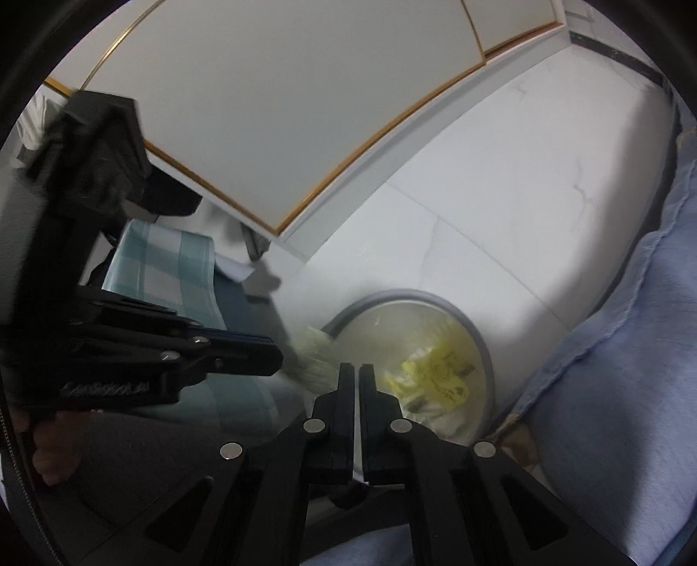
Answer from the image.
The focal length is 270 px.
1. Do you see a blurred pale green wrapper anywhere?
yes
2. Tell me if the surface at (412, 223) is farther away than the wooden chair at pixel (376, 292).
The camera can't see the wooden chair from here.
